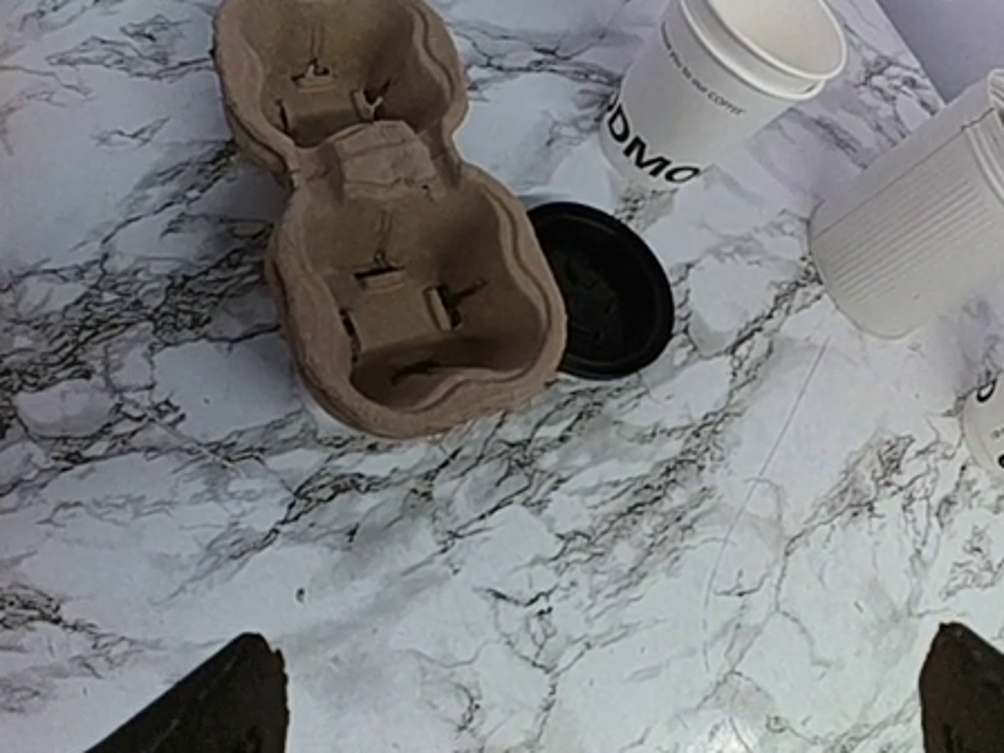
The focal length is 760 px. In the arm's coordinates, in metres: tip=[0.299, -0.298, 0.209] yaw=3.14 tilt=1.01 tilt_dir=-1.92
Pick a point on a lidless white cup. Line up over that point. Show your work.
Lidless white cup: at (747, 43)
Spot straight below the gripper: (351, 661)
Gap right in the picture ≈ 0.114 m
Gap up in the picture ≈ 0.240 m
Picture right, in the arm's axes = (cos(yaw), sin(yaw)) = (cos(3.14), sin(3.14)) = (-1.000, 0.002)
Picture up, in the arm's axes = (-sin(yaw), cos(yaw)) = (-0.002, -1.000)
Move = gap right × picture right + gap up × picture up = 0.114 × (-1.000, 0.002) + 0.240 × (-0.002, -1.000) = (-0.114, -0.240) m
New position = tip + move = (0.299, -0.298) + (-0.114, -0.240) = (0.185, -0.538) m
Distance to move = √((-0.114)² + (-0.240)²) = 0.266 m
Lined up already (within 0.02 m)? 0.266 ≥ 0.02, so no
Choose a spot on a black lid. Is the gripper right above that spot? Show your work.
Black lid: at (612, 283)
Spot straight below the gripper: (351, 661)
Gap right in the picture ≈ 0.112 m
Gap up in the picture ≈ 0.183 m
Picture right, in the arm's axes = (cos(yaw), sin(yaw)) = (cos(3.14), sin(3.14)) = (-1.000, 0.002)
Picture up, in the arm's axes = (-sin(yaw), cos(yaw)) = (-0.002, -1.000)
Move = gap right × picture right + gap up × picture up = 0.112 × (-1.000, 0.002) + 0.183 × (-0.002, -1.000) = (-0.112, -0.183) m
New position = tip + move = (0.299, -0.298) + (-0.112, -0.183) = (0.187, -0.481) m
Distance to move = √((-0.112)² + (-0.183)²) = 0.215 m
Lined up (within 0.02 m)? 0.215 ≥ 0.02, so no
